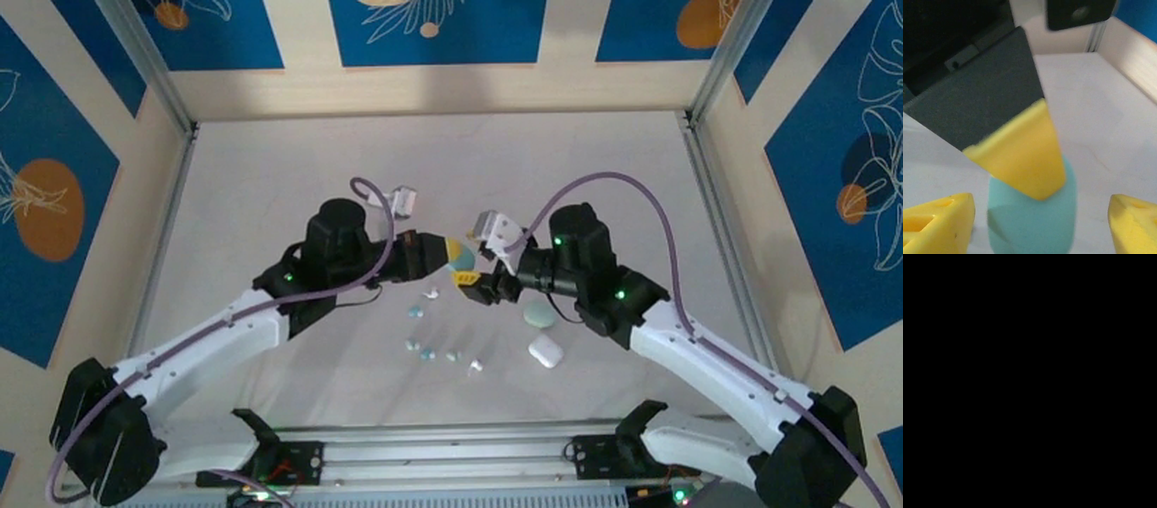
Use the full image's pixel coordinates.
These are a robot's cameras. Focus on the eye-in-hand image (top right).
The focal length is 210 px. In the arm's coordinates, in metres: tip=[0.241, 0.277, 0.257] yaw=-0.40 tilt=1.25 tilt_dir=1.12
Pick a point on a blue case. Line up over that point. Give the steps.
Blue case: at (1029, 227)
Where the gripper would land: (1041, 203)
Error right in the image ≈ -0.004 m
Error up in the image ≈ -0.010 m
Image right, in the arm's axes = (cos(yaw), sin(yaw)) = (cos(-0.40), sin(-0.40)) = (0.921, -0.389)
Image up, in the arm's axes = (-sin(yaw), cos(yaw)) = (0.389, 0.921)
Move = error right · image right + error up · image up = -0.004 · (0.921, -0.389) + (-0.010) · (0.389, 0.921) = (-0.008, -0.008) m
Goal = tip + move = (0.241, 0.277) + (-0.008, -0.008) = (0.233, 0.269) m
Length of the move = √((-0.008)² + (-0.008)²) = 0.011 m
Already lined up (within 0.02 m)? 0.011 < 0.02, so yes
